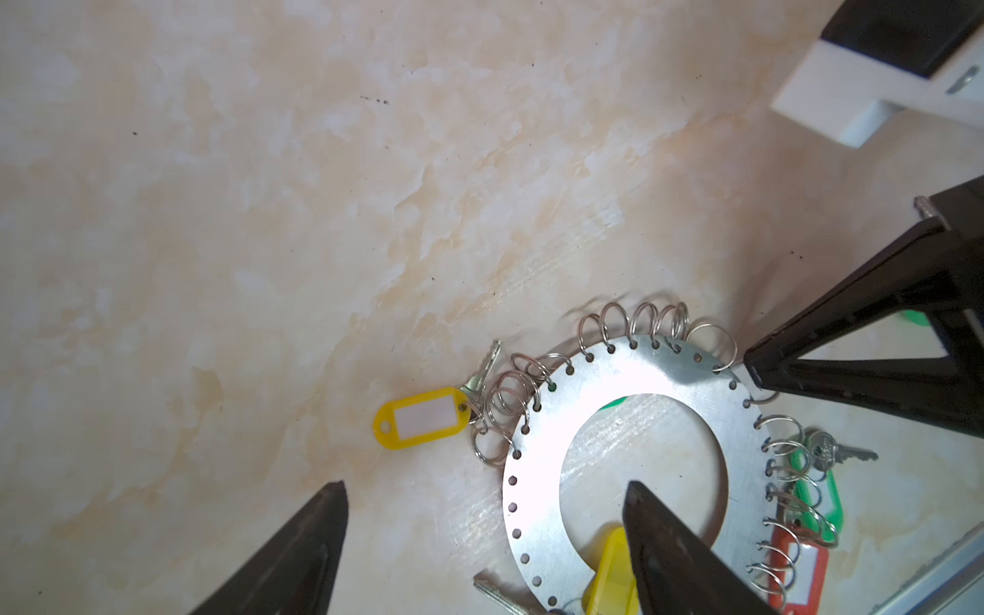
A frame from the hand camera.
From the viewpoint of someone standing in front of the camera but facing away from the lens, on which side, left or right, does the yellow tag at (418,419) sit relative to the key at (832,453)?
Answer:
left
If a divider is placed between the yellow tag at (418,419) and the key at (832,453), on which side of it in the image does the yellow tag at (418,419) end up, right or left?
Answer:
left
